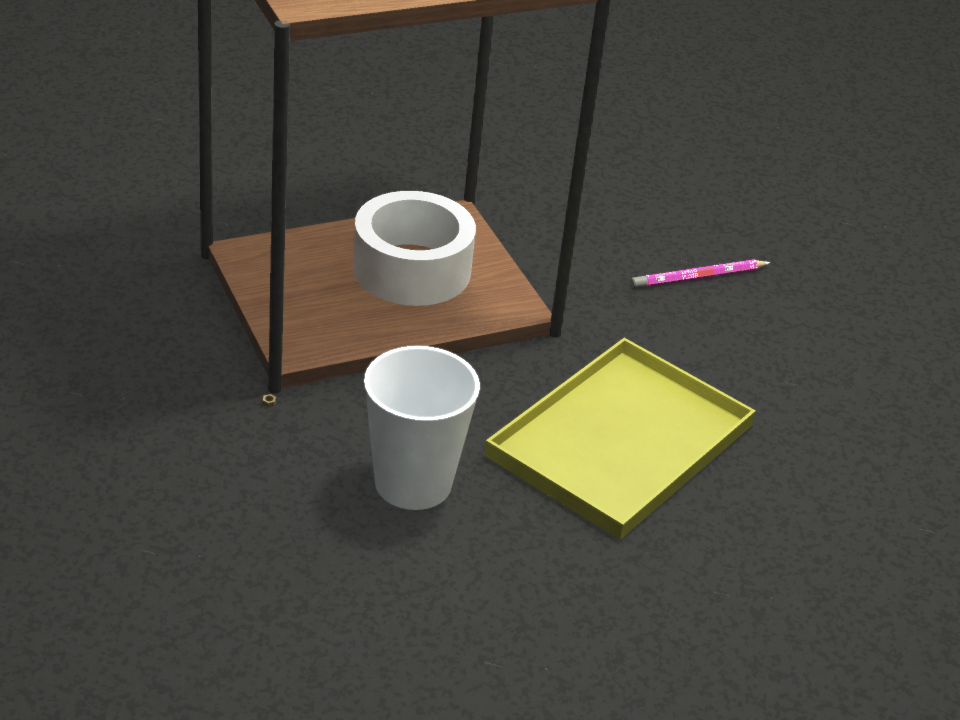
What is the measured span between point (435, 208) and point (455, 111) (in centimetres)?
26.8

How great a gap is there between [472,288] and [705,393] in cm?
22.4

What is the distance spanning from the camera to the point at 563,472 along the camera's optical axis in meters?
1.375

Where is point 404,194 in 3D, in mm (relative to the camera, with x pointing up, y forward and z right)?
(145, 1549, -66)

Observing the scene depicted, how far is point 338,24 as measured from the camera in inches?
48.75

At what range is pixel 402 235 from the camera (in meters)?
1.567

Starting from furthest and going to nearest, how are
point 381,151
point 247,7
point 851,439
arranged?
point 247,7
point 381,151
point 851,439

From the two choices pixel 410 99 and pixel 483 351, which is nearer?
pixel 483 351

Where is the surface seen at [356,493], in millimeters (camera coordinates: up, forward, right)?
(-101, 1340, -93)

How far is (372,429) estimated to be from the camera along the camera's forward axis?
1.299m

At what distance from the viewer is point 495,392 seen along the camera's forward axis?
1.448 meters

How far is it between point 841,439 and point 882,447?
0.033 m

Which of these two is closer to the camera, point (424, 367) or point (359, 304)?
point (424, 367)

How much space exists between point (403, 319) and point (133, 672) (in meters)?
0.423

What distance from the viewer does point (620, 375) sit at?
1.474m

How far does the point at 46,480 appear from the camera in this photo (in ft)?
4.336

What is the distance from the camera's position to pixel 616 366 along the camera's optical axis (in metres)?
1.483
